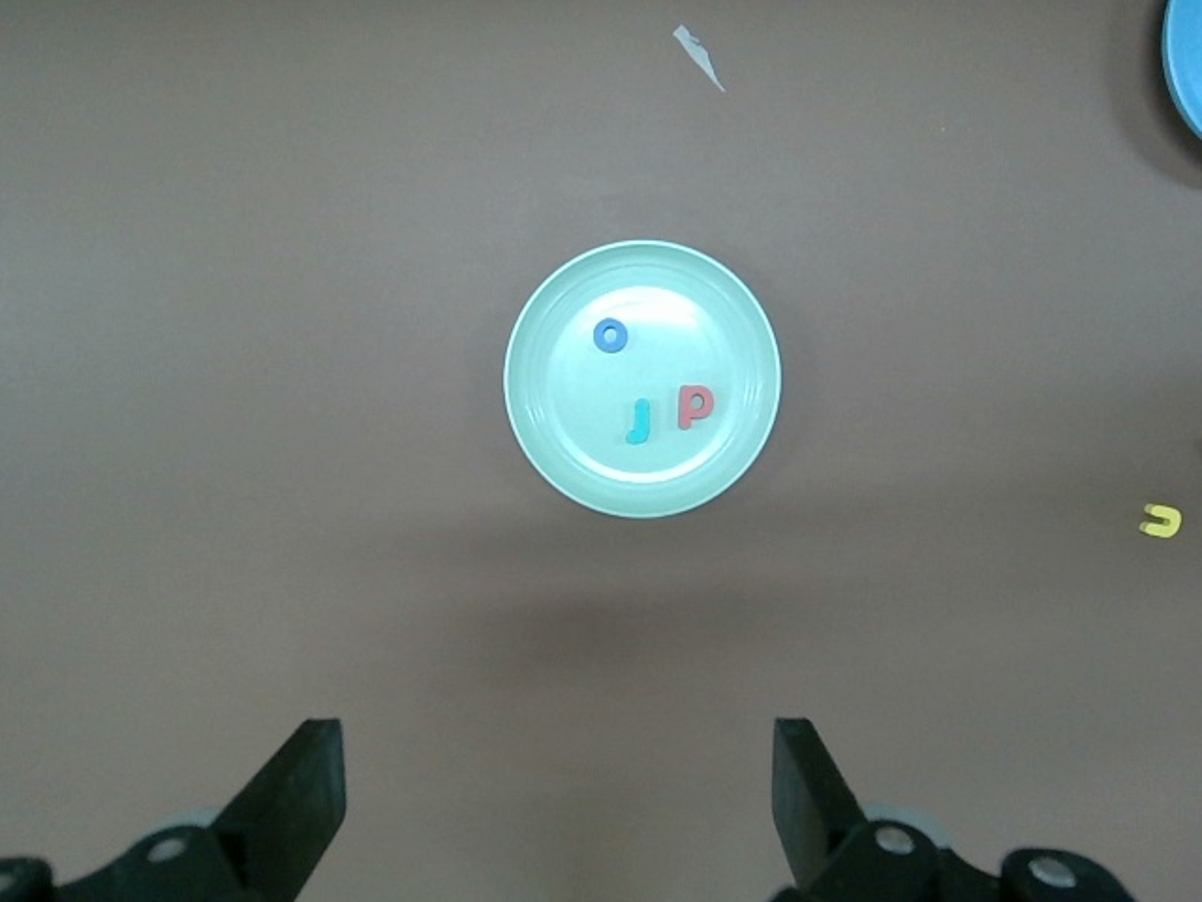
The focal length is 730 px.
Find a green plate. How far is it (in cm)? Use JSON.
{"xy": [643, 376], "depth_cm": 54.0}
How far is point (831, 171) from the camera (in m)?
0.52
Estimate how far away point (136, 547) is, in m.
0.57
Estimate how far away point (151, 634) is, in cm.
57.8
